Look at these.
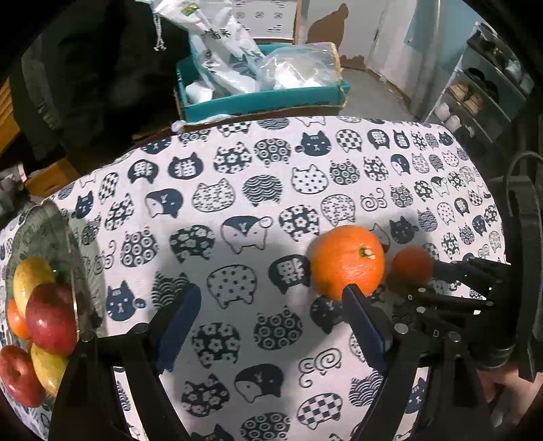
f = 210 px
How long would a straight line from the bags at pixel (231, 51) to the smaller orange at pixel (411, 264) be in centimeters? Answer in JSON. {"value_cm": 45.1}
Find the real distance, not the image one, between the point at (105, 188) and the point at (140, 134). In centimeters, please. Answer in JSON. {"value_cm": 55.6}
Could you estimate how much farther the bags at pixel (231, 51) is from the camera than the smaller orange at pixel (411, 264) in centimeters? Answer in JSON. {"value_cm": 13.4}
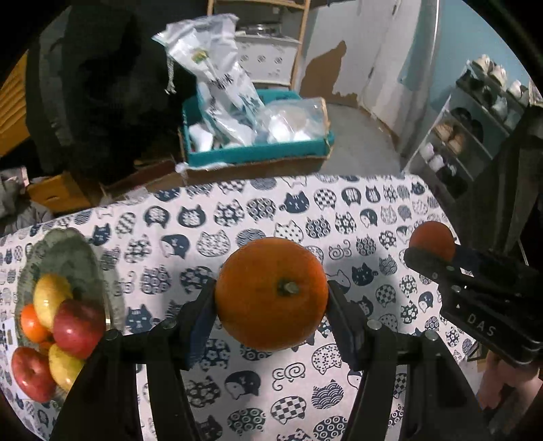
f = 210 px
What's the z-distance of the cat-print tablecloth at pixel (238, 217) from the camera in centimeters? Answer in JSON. {"value_cm": 28.2}
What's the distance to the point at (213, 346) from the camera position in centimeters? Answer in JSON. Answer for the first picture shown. {"value_cm": 14.3}
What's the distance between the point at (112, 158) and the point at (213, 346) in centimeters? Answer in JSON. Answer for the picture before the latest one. {"value_cm": 73.8}
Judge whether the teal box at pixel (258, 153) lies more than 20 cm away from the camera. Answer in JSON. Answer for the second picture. {"value": true}
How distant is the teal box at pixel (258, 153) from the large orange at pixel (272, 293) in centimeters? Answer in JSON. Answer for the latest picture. {"value_cm": 38.4}
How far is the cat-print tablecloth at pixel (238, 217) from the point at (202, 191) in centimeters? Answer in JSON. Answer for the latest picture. {"value_cm": 6.5}
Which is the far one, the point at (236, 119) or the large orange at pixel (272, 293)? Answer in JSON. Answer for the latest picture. {"value": "point at (236, 119)"}
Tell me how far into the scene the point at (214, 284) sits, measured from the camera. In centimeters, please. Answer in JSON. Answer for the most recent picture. {"value_cm": 10.4}
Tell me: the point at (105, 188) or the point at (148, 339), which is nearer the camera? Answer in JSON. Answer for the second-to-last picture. {"value": "point at (148, 339)"}
